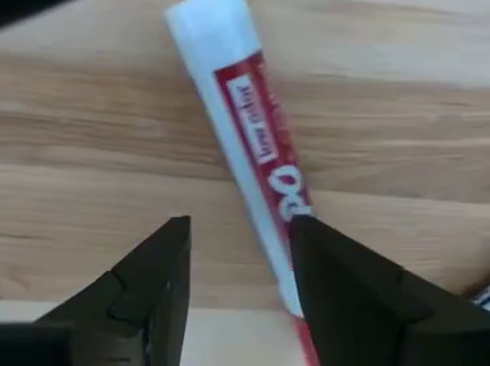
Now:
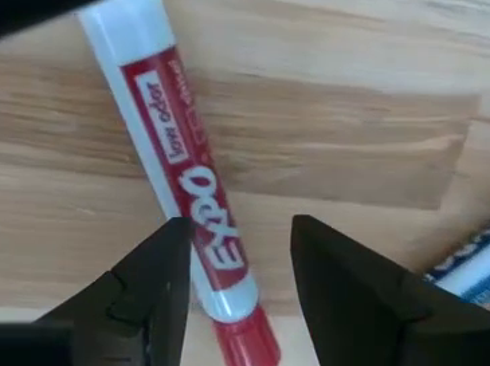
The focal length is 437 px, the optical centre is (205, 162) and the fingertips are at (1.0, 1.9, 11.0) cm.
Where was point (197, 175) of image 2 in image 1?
[284, 174]
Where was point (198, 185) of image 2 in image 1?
[285, 184]
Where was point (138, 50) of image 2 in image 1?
[228, 55]
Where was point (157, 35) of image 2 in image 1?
[245, 40]
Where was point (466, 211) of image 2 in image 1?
out of view
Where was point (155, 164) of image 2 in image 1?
[243, 164]
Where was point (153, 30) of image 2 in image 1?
[242, 36]
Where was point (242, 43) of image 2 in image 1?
[319, 44]
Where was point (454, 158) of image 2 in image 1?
out of view
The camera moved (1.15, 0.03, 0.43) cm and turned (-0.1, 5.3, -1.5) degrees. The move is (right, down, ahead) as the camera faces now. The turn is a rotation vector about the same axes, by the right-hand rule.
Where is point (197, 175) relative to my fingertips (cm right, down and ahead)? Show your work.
Match in image 1: (284, 174)
Lens distortion: small
With the camera's turn undone = (284, 174) rotated by (0.1, -5.3, 1.5) degrees = (243, 175)
Shift in x = 243 - 197 = 46 px
Pixels from centre = 243 - 205 = 38 px
Depth = (focal length × move right - pixels from centre × move ahead) / shift = (437 × 1.15 - 38 × 0.43) / 46 = (502.55 - 16.34) / 46 = 486.21 / 46 = 10.6 cm
Right of the camera = (x - centre x) × depth / focal length = (197 - 205) × 10.6 / 437 = -0.2 cm
Down from the camera = (y - centre y) × depth / focal length = (175 - 162) × 10.6 / 437 = 0.3 cm
Offset = (right, down, depth) - fingertips = (-0.2, 0.3, 10.6) - (1.0, 1.9, 11.0) = (-1.2, -1.6, -0.4) cm
Between the fingers? maybe
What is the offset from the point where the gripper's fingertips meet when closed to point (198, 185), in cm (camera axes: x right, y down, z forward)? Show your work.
Match in image 1: (285, 184)
Lens distortion: small
With the camera's turn undone = (285, 184) rotated by (0.1, -5.3, 1.5) degrees = (243, 185)
Shift in x = 243 - 198 = 45 px
Pixels from centre = 243 - 205 = 38 px
Depth = (focal length × move right - pixels from centre × move ahead) / shift = (437 × 1.15 - 38 × 0.43) / 45 = (502.55 - 16.34) / 45 = 486.21 / 45 = 10.8 cm
Right of the camera = (x - centre x) × depth / focal length = (198 - 205) × 10.8 / 437 = -0.2 cm
Down from the camera = (y - centre y) × depth / focal length = (185 - 162) × 10.8 / 437 = 0.6 cm
Offset = (right, down, depth) - fingertips = (-0.2, 0.6, 10.8) - (1.0, 1.9, 11.0) = (-1.2, -1.3, -0.2) cm
Between the fingers? maybe
